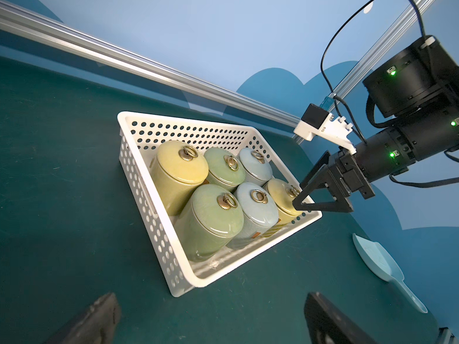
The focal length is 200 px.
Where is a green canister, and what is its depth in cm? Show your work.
Position in the image: (208, 223)
Endpoints: (187, 201), (226, 244)
Apparent size = √((226 − 187)² + (244 − 201)²) = 58 px
Physical size ≈ 7.0 cm
Distance = focal length × physical size ÷ apparent size = 200 × 7.0 ÷ 58 = 24.1 cm
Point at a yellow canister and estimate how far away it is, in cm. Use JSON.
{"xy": [179, 166], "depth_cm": 25.9}
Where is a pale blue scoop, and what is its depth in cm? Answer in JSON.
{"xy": [376, 264], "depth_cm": 50.5}
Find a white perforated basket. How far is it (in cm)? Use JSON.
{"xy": [146, 130], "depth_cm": 32.3}
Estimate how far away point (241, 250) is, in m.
0.34
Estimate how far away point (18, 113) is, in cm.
29.1
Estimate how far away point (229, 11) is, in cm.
42.8
